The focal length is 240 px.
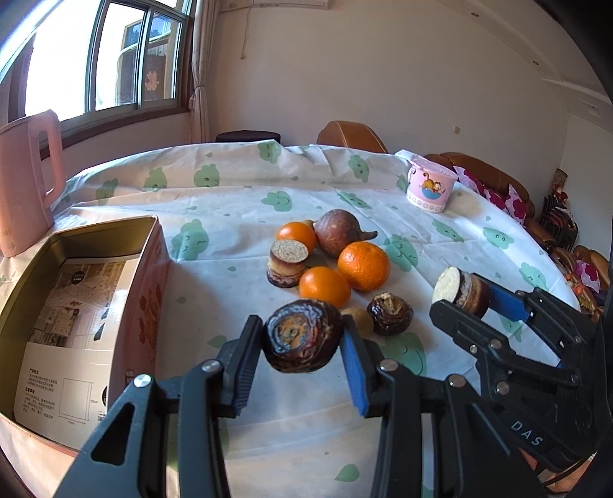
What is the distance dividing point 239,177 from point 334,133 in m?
1.339

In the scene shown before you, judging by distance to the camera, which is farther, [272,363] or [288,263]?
[288,263]

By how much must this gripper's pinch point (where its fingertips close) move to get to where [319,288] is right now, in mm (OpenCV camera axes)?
(15, -16, 38)

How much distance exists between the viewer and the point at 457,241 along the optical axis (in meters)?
0.313

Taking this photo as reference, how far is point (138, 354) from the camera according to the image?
0.348 feet

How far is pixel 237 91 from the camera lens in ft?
6.239

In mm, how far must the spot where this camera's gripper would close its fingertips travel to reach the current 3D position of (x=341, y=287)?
56

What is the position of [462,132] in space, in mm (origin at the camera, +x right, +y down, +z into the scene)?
(1980, -1579, 2019)

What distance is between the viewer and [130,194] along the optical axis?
0.296m

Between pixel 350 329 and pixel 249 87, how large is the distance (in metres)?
2.609

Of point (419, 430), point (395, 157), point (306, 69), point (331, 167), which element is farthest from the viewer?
point (306, 69)

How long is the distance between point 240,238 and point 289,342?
165mm

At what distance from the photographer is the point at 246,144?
0.389 meters

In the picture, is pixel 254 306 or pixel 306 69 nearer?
pixel 254 306

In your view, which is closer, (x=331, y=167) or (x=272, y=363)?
(x=272, y=363)

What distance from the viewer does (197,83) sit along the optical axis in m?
1.572

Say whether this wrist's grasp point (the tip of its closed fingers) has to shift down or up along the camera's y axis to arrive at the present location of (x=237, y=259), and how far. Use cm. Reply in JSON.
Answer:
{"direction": "up", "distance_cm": 3.7}

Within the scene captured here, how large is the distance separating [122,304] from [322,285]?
167 millimetres

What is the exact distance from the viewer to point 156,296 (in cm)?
15.6

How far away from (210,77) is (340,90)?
136.8 centimetres

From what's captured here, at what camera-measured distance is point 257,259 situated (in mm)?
223

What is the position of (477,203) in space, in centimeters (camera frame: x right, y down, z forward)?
(37.3, -12.2, 37.8)

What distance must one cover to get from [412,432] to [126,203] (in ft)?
1.326

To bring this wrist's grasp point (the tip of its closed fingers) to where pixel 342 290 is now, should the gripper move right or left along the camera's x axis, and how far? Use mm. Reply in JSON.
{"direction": "right", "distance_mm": 33}

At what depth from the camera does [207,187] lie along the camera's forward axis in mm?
334

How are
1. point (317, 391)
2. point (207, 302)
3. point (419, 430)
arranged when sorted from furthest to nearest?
point (207, 302), point (317, 391), point (419, 430)

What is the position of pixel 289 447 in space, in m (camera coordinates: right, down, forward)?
(-0.006, 0.100, 0.098)
